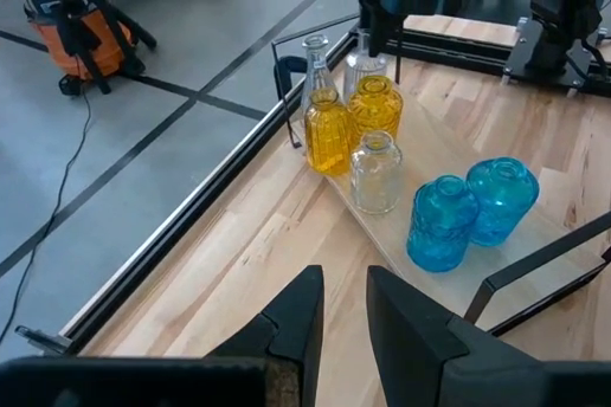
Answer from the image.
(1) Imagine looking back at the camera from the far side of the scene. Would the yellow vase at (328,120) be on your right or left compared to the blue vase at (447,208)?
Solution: Right
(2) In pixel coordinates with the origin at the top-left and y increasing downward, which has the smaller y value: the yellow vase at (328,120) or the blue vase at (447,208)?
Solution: The yellow vase
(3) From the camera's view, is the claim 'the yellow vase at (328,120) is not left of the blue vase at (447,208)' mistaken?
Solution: Yes
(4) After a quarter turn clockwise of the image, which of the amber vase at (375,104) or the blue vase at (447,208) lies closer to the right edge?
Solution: The amber vase
